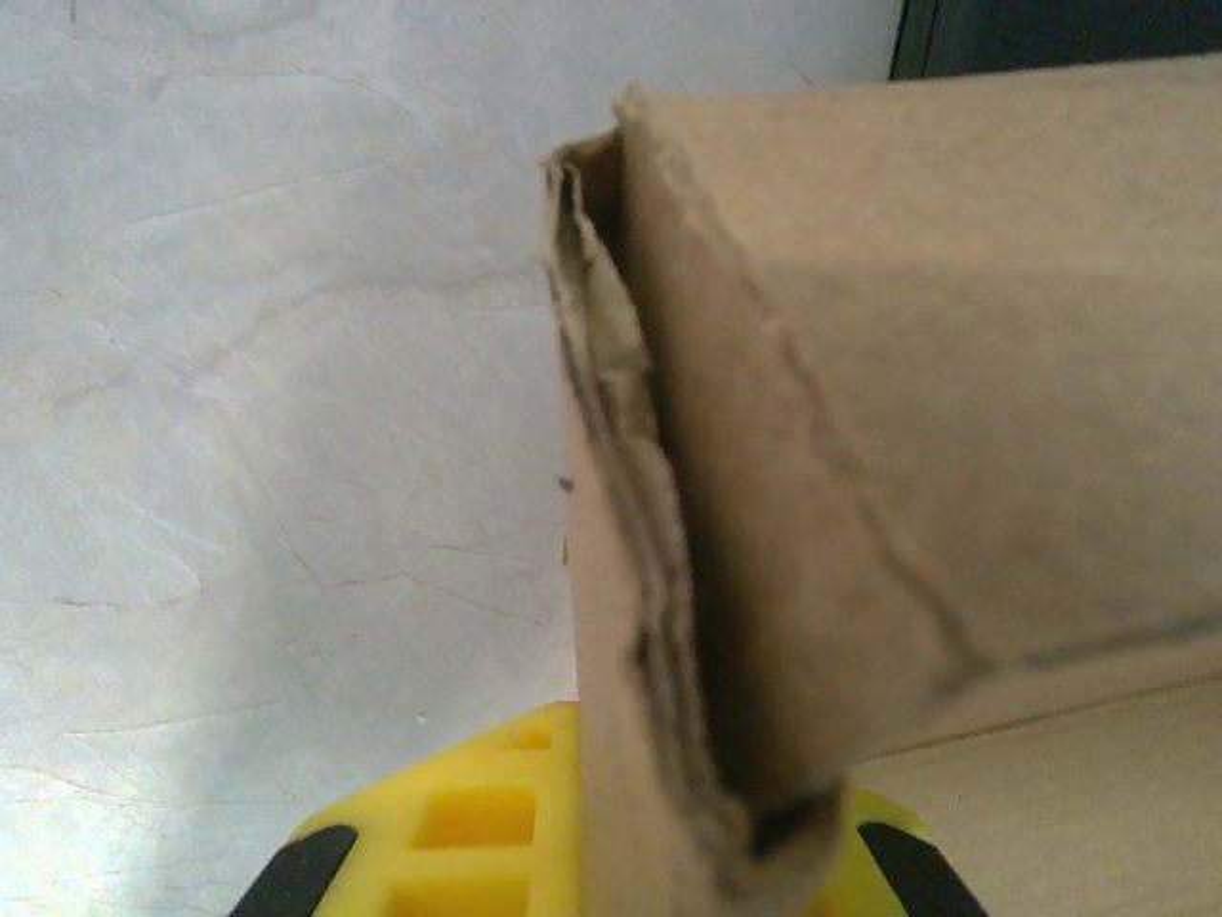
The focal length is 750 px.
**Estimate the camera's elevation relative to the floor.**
307 millimeters

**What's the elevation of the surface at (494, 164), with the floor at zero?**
0 millimeters

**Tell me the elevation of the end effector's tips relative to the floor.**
217 millimeters

